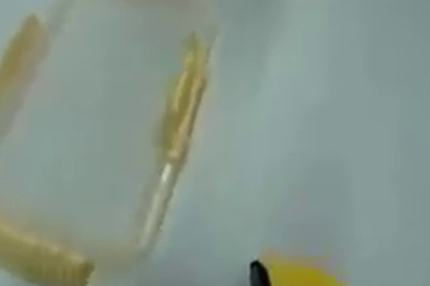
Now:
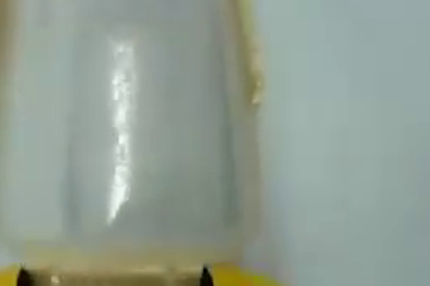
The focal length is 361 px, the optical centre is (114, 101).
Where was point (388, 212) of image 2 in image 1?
[406, 220]
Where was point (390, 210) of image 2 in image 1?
[408, 219]
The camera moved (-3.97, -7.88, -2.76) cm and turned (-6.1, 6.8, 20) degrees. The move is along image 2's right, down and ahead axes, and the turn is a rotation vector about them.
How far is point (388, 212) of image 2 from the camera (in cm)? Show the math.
Same point in image 1: (406, 220)
Lens distortion: too large to triangulate
Depth ≈ 17.7 cm
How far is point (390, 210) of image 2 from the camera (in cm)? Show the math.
Same point in image 1: (408, 219)
Lens distortion: too large to triangulate
Depth ≈ 17.7 cm
